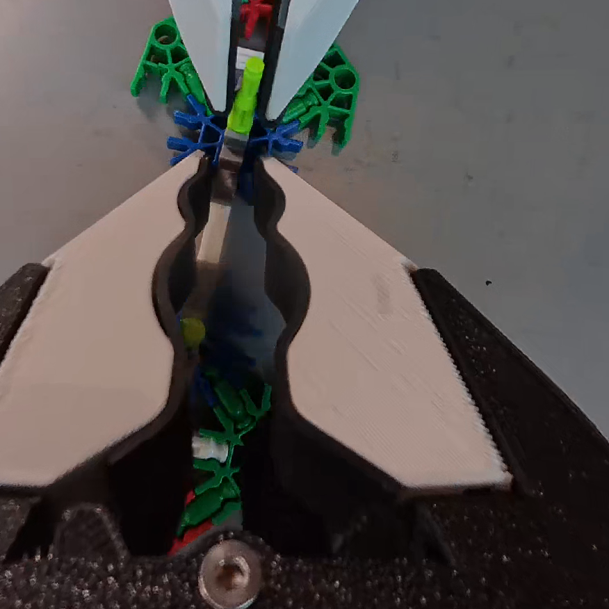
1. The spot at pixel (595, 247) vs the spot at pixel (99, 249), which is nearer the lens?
The spot at pixel (99, 249).
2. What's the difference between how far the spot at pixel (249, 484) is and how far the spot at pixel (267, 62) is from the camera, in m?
~0.041 m.
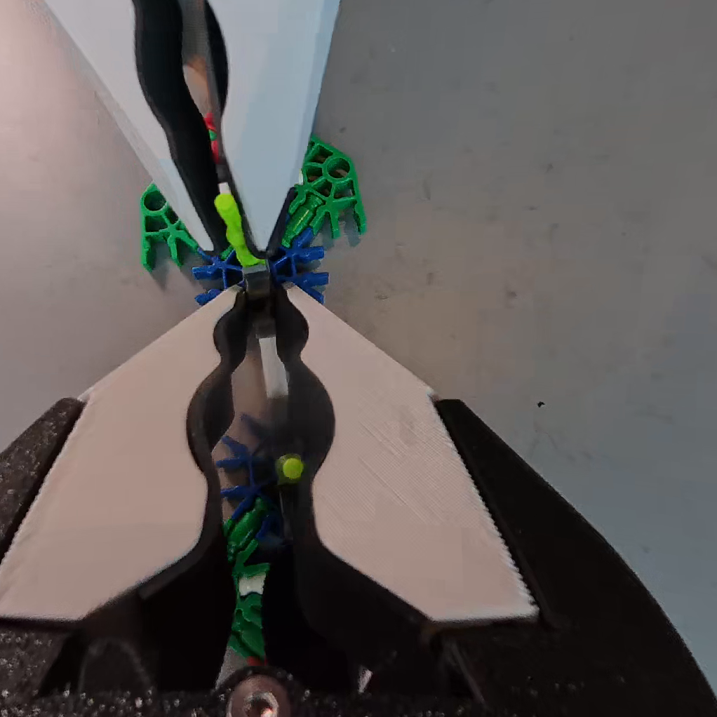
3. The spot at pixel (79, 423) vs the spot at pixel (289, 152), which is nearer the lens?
The spot at pixel (79, 423).
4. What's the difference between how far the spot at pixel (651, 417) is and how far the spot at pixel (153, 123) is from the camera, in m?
~0.061 m.
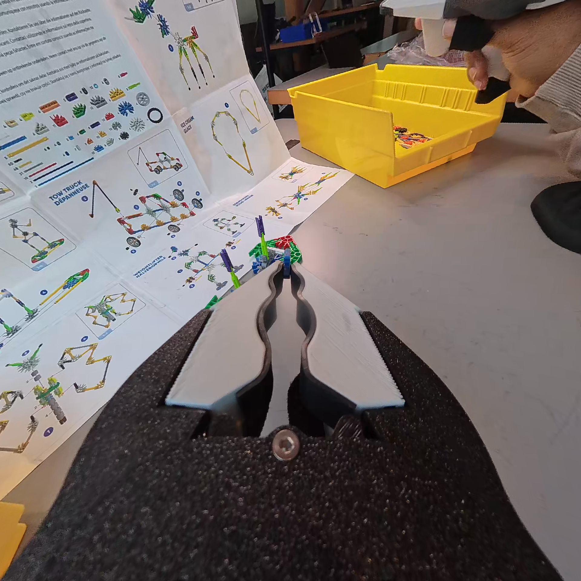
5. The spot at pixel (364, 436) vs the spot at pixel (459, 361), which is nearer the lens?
The spot at pixel (364, 436).
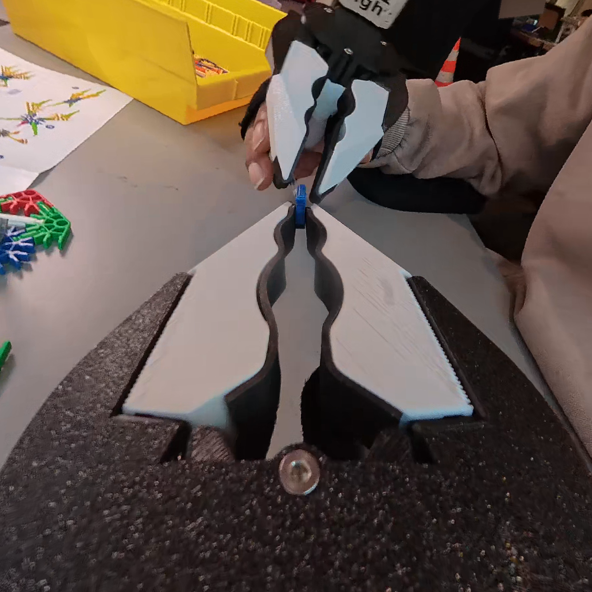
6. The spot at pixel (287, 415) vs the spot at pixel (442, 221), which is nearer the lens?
The spot at pixel (287, 415).
